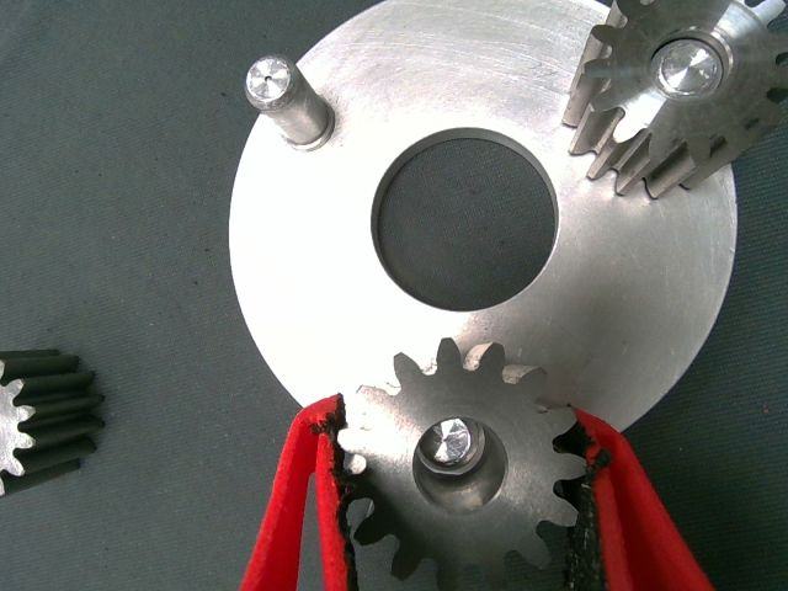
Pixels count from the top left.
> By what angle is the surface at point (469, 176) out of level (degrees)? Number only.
0
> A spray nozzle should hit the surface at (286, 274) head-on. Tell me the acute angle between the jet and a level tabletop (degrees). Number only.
86
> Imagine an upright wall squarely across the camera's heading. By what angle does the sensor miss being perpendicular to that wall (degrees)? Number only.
11
